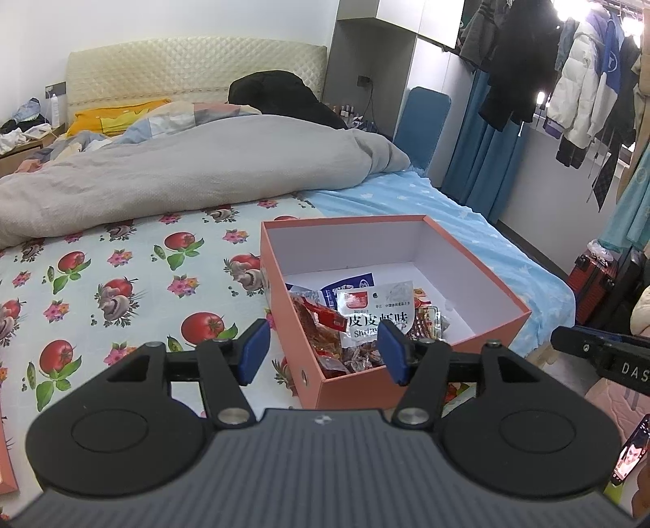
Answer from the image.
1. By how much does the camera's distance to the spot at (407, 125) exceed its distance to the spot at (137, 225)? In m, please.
About 1.29 meters
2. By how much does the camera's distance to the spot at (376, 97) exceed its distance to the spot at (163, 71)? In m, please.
About 0.63 meters
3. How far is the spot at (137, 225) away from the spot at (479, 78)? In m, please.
About 2.53 meters
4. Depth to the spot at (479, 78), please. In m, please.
About 1.92 meters
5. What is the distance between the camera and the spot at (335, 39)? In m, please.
About 1.81 meters
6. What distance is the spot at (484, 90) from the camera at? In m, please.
About 1.96 meters
